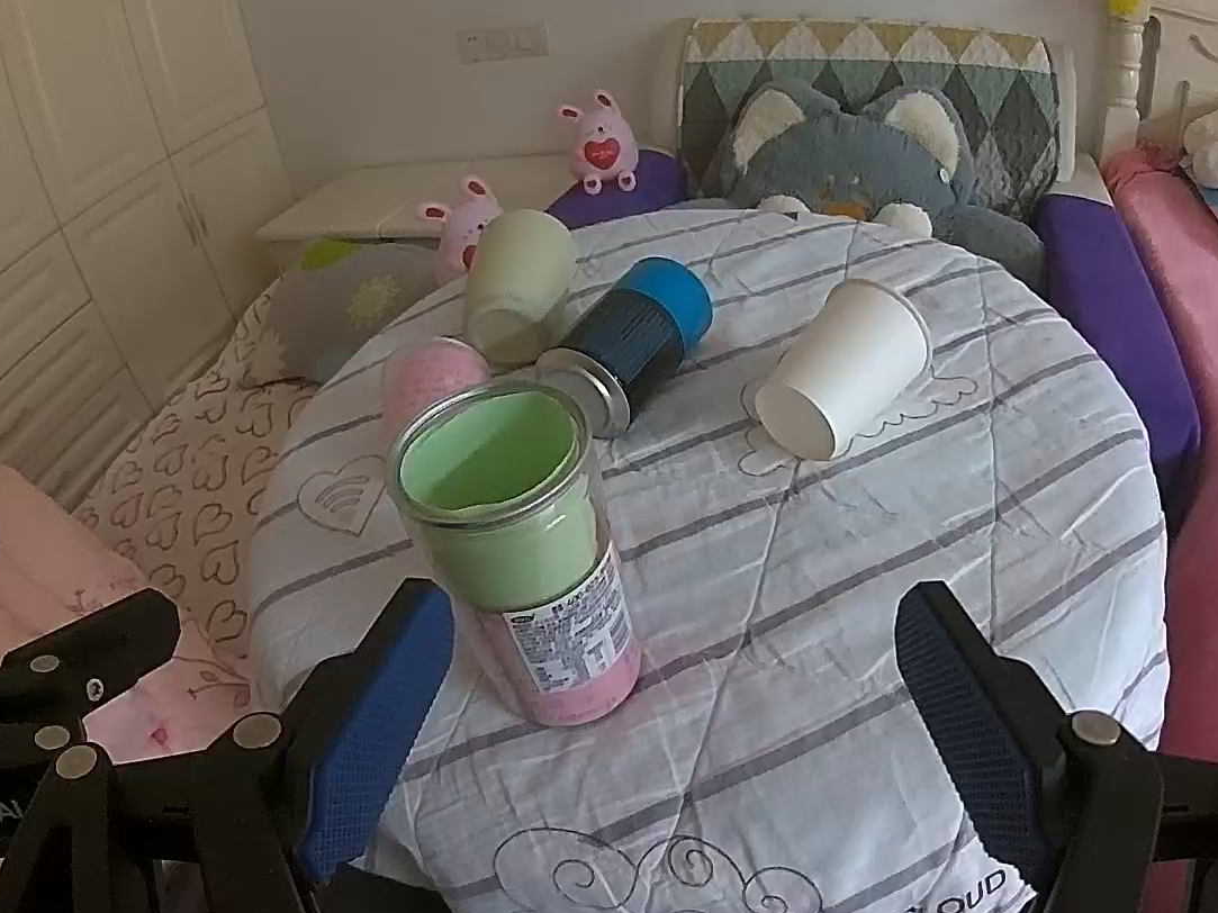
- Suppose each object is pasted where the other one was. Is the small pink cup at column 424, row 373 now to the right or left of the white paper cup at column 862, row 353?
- right
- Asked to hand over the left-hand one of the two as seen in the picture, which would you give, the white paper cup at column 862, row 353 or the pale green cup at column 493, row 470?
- the pale green cup
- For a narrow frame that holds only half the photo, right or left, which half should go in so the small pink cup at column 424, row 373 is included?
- left
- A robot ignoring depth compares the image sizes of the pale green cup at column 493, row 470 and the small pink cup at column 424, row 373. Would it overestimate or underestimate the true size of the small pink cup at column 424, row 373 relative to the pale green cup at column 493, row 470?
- underestimate
